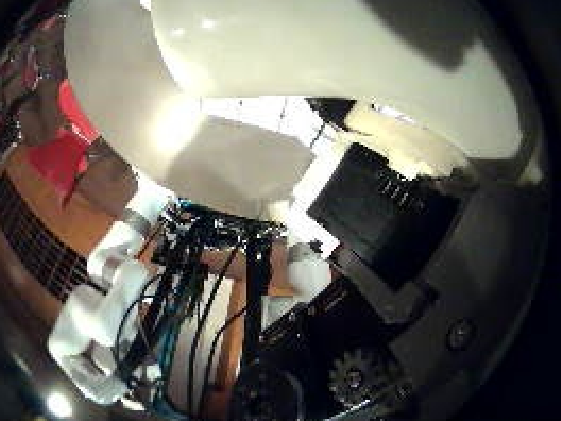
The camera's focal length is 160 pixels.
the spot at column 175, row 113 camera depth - 7.5 inches.
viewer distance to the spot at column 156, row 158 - 9.9 inches.
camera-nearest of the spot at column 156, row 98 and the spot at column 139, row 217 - The spot at column 156, row 98.
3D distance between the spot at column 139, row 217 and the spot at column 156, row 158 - 6.9 inches.
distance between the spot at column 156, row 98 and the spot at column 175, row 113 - 1.7 inches.
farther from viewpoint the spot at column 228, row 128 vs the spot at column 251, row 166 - The spot at column 251, row 166.
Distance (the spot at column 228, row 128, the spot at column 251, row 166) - 3.1 inches.
